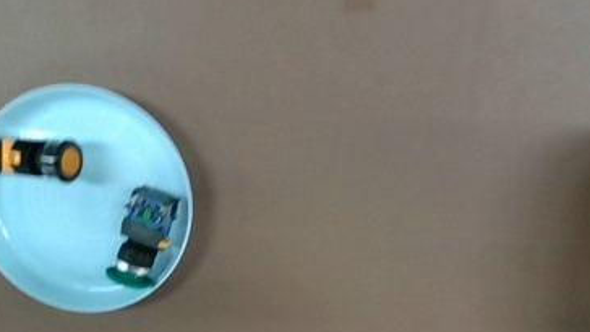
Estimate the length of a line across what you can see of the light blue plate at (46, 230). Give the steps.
True span ≈ 18.6 cm
Opposite edges: (80, 85), (80, 311)
Span in the image = 311 − 85 = 226 px
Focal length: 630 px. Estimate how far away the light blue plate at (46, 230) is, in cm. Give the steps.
Distance from the camera = focal length × true span / span in the image = 630 × 18.6 / 226 = 51.8 cm
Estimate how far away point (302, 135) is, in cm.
50.1
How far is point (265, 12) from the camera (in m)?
0.48
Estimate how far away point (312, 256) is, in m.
0.52
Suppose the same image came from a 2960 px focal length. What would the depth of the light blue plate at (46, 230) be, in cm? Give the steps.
Distance from the camera = focal length × true span / span in the image = 2960 × 18.6 / 226 = 243.6 cm
